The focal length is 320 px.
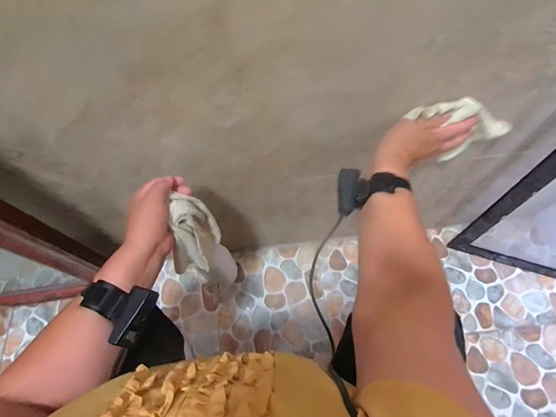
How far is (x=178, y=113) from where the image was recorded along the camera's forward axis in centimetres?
45.5

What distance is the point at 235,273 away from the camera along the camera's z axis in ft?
3.072

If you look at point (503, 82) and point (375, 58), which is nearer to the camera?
point (375, 58)

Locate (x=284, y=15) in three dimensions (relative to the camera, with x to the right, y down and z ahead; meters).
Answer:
(0.007, -0.207, 0.343)

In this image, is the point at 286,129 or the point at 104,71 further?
the point at 286,129

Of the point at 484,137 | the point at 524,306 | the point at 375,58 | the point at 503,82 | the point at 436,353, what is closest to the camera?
the point at 436,353

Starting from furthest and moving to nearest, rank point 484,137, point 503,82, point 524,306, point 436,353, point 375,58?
point 524,306 > point 484,137 > point 503,82 > point 375,58 > point 436,353

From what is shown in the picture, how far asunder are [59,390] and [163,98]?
372 millimetres

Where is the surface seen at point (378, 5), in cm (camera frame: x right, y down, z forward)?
(10.8, -21.8, 34.2)

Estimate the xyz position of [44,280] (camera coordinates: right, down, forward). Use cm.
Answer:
(-72.9, 22.5, 99.6)

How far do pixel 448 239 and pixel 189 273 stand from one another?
0.786 metres

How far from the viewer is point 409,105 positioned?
0.483 metres

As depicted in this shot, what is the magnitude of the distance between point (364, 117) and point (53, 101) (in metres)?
0.436

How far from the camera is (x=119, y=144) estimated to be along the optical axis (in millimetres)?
506

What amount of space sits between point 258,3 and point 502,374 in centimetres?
99.7

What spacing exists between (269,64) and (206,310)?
730 mm

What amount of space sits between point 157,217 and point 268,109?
22.3 cm

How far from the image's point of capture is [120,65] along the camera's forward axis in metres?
0.389

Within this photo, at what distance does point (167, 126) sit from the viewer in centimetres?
47.5

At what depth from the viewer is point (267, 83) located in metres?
0.423

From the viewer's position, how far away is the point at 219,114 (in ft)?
1.525

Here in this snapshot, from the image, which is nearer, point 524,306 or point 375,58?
point 375,58

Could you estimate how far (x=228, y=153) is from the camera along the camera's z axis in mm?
550
